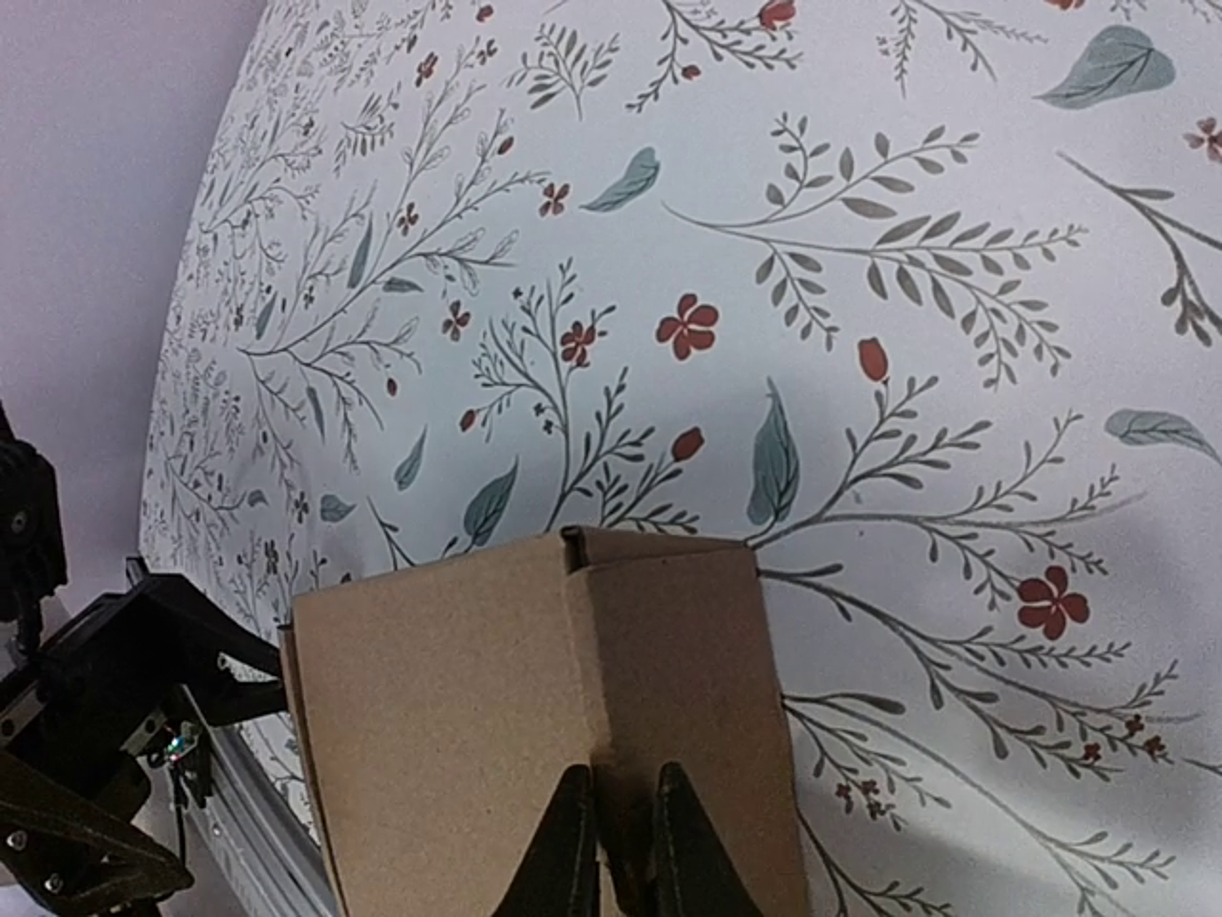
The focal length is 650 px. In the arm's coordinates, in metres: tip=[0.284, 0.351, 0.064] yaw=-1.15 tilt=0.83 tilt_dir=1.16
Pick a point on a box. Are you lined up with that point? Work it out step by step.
Box: pixel (476, 725)
Where the gripper would land if lowered straight down: (742, 726)
Error right in the picture ≈ -0.029 m
Error up in the picture ≈ 0.006 m
Picture right, in the arm's axes = (cos(yaw), sin(yaw)) = (cos(-1.15), sin(-1.15)) = (0.408, -0.913)
Picture up, in the arm's axes = (-sin(yaw), cos(yaw)) = (0.913, 0.408)
Move = error right × picture right + error up × picture up = -0.029 × (0.408, -0.913) + 0.006 × (0.913, 0.408) = (-0.006, 0.029) m
Goal = tip + move = (0.284, 0.351) + (-0.006, 0.029) = (0.278, 0.380) m
Length of the move = √((-0.006)² + 0.029²) = 0.030 m
Lined up (within 0.02 m)? 0.030 ≥ 0.02, so no
